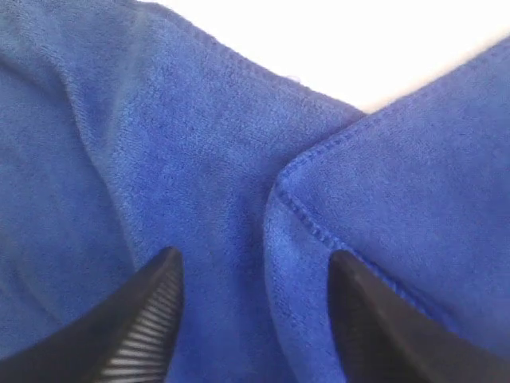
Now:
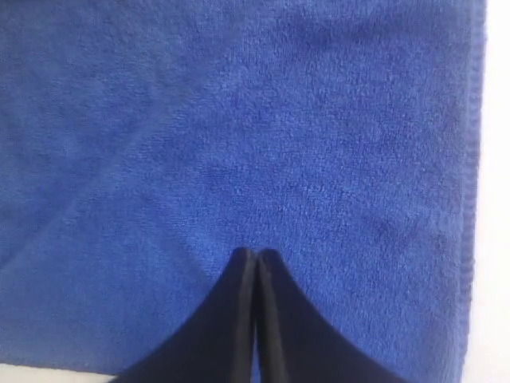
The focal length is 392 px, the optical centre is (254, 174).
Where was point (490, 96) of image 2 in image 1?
out of view
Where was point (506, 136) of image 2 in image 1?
out of view
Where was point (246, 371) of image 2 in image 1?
on the gripper
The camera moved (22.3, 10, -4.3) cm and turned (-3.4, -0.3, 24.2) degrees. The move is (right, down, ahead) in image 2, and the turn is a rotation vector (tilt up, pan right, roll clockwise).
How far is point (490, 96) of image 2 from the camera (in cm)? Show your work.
Same point in image 1: out of view, so can't triangulate
Depth by eye ≈ 17.0 cm
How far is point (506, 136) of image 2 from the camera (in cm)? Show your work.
Same point in image 1: out of view, so can't triangulate
Depth by eye ≈ 16.9 cm
